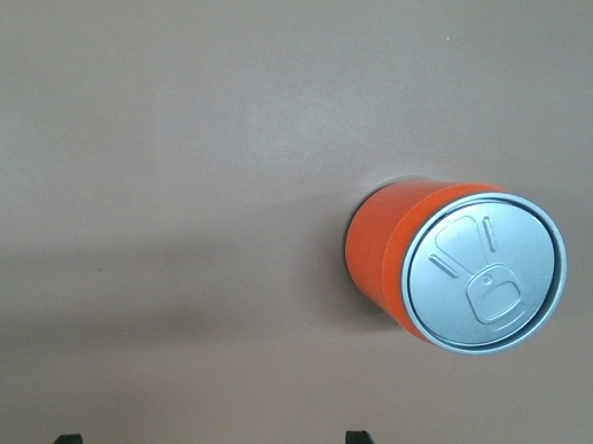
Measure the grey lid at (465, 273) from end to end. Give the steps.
Actual size ≈ 16.3 cm
Endpoints: (403, 273), (564, 273)
Apparent size = 564 − 403 = 161 px
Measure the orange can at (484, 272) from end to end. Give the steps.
Actual size ≈ 24.6 cm
Endpoints: (353, 220), (556, 301)
Apparent size = √((556 − 353)² + (301 − 220)²) = 219 px
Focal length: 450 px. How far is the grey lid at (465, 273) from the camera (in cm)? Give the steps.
Distance from the camera = focal length × actual size / apparent size = 450 × 16.3 / 161 = 45.6 cm
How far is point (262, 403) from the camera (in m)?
0.689
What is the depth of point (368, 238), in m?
0.534
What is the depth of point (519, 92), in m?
0.585
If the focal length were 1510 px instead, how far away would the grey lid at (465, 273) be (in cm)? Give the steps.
Distance from the camera = focal length × actual size / apparent size = 1510 × 16.3 / 161 = 152.9 cm
